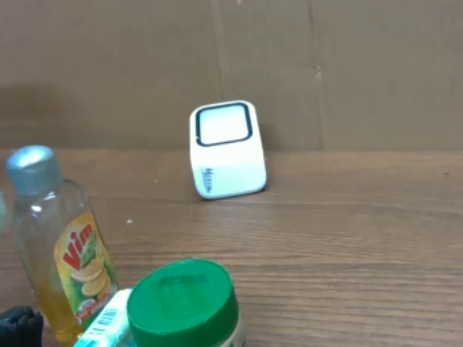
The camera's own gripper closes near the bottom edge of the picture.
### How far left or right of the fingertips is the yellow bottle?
left 15.4 cm

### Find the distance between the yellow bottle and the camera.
30.4 cm

